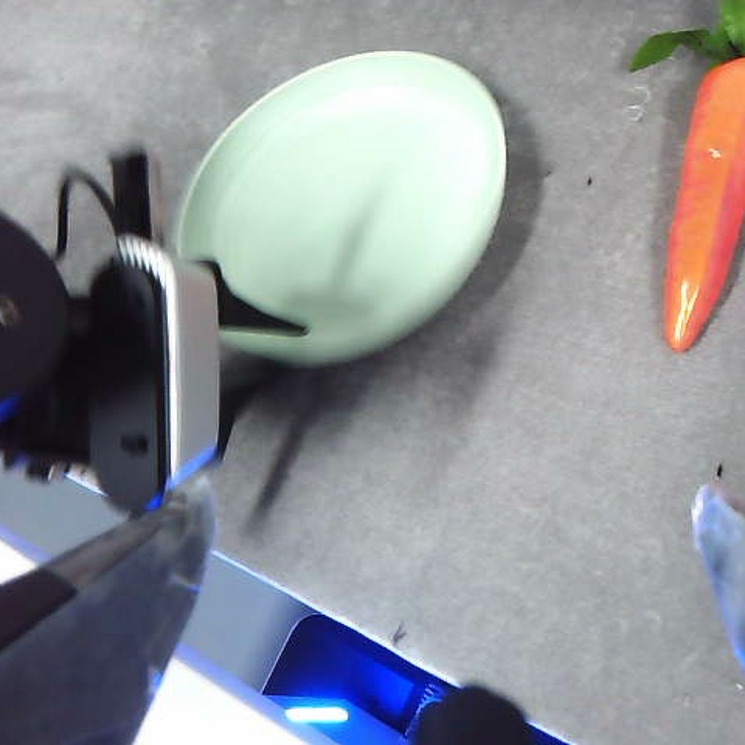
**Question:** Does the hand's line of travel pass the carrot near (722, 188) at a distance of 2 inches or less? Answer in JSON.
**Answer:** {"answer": false}

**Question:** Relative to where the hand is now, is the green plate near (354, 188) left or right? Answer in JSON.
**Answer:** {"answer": "left"}

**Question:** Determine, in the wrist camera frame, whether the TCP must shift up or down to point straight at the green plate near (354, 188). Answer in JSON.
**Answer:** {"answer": "up"}

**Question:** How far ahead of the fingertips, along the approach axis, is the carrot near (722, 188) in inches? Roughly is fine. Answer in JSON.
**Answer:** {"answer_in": 8}

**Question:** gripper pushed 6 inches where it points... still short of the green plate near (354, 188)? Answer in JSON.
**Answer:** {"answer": true}

